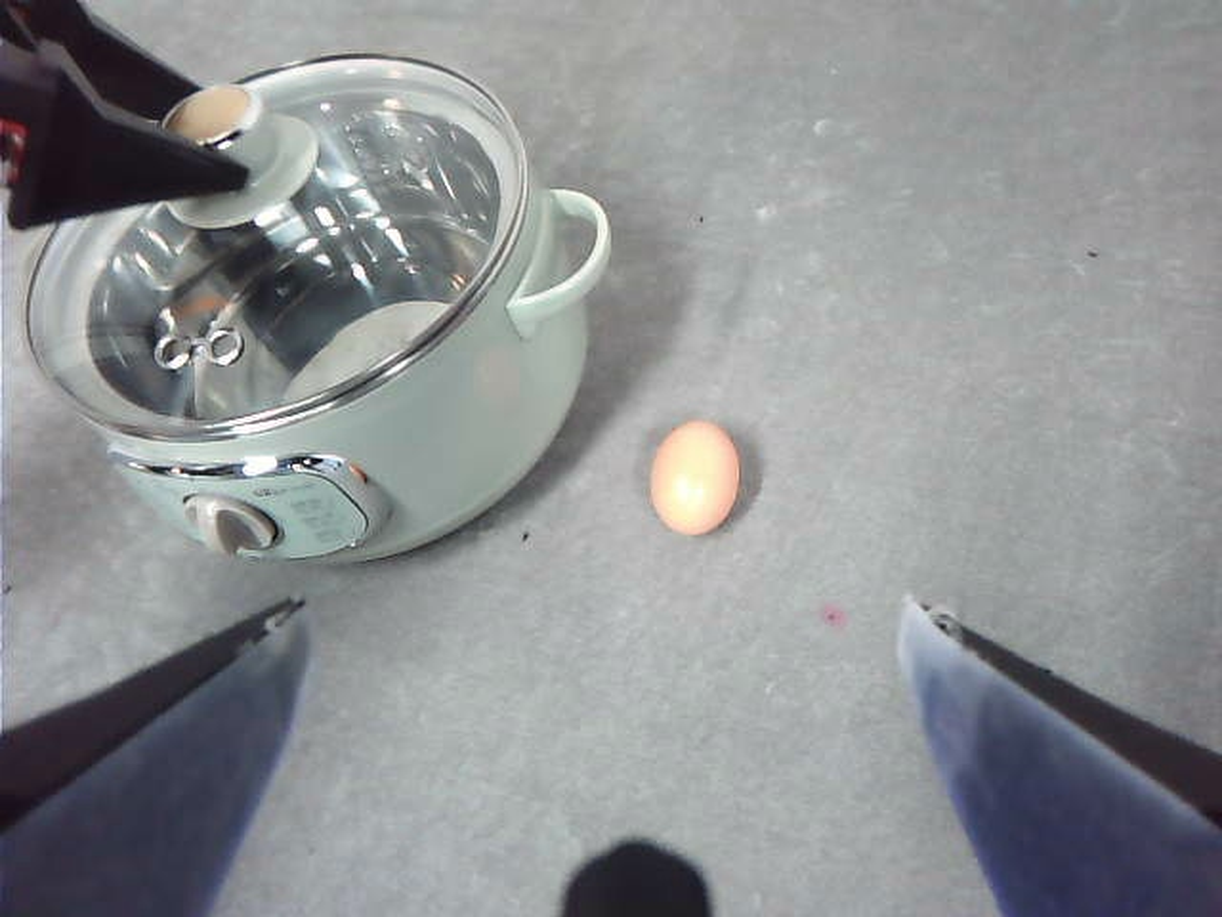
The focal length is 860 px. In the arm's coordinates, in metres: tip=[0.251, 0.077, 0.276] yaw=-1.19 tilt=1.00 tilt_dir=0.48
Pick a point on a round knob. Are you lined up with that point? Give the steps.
Round knob: pixel (231, 526)
Spot straight below the gripper: (719, 899)
Gap right in the picture ≈ -0.197 m
Gap up in the picture ≈ 0.134 m
Picture right, in the arm's axes = (cos(yaw), sin(yaw)) = (cos(-1.19), sin(-1.19)) = (0.372, -0.928)
Picture up, in the arm's axes = (-sin(yaw), cos(yaw)) = (0.928, 0.372)
Move = gap right × picture right + gap up × picture up = -0.197 × (0.372, -0.928) + 0.134 × (0.928, 0.372) = (0.051, 0.233) m
New position = tip + move = (0.251, 0.077) + (0.051, 0.233) = (0.302, 0.310) m
Distance to move = √(0.051² + 0.233²) = 0.239 m
Lined up (within 0.02 m)? 0.239 ≥ 0.02, so no
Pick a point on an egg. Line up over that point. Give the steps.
Egg: pixel (694, 478)
Spot straight below the gripper: (719, 899)
Gap right in the picture ≈ 0.000 m
Gap up in the picture ≈ 0.170 m
Picture right, in the arm's axes = (cos(yaw), sin(yaw)) = (cos(-1.19), sin(-1.19)) = (0.372, -0.928)
Picture up, in the arm's axes = (-sin(yaw), cos(yaw)) = (0.928, 0.372)
Move = gap right × picture right + gap up × picture up = 0.000 × (0.372, -0.928) + 0.170 × (0.928, 0.372) = (0.158, 0.063) m
New position = tip + move = (0.251, 0.077) + (0.158, 0.063) = (0.409, 0.140) m
Distance to move = √(0.158² + 0.063²) = 0.170 m
Lined up already (within 0.02 m)? 0.170 ≥ 0.02, so no
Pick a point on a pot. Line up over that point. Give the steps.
Pot: pixel (319, 358)
Spot straight below the gripper: (719, 899)
Gap right in the picture ≈ -0.215 m
Gap up in the picture ≈ 0.281 m
Picture right, in the arm's axes = (cos(yaw), sin(yaw)) = (cos(-1.19), sin(-1.19)) = (0.372, -0.928)
Picture up, in the arm's axes = (-sin(yaw), cos(yaw)) = (0.928, 0.372)
Move = gap right × picture right + gap up × picture up = -0.215 × (0.372, -0.928) + 0.281 × (0.928, 0.372) = (0.181, 0.304) m
New position = tip + move = (0.251, 0.077) + (0.181, 0.304) = (0.432, 0.381) m
Distance to move = √(0.181² + 0.304²) = 0.354 m
Lined up already (within 0.02 m)? 0.354 ≥ 0.02, so no
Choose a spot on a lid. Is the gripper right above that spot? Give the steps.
Lid: pixel (218, 316)
Spot straight below the gripper: (719, 899)
Gap right in the picture ≈ -0.253 m
Gap up in the picture ≈ 0.279 m
Picture right, in the arm's axes = (cos(yaw), sin(yaw)) = (cos(-1.19), sin(-1.19)) = (0.372, -0.928)
Picture up, in the arm's axes = (-sin(yaw), cos(yaw)) = (0.928, 0.372)
Move = gap right × picture right + gap up × picture up = -0.253 × (0.372, -0.928) + 0.279 × (0.928, 0.372) = (0.165, 0.339) m
New position = tip + move = (0.251, 0.077) + (0.165, 0.339) = (0.416, 0.416) m
Distance to move = √(0.165² + 0.339²) = 0.377 m
Lined up (within 0.02 m)? 0.377 ≥ 0.02, so no
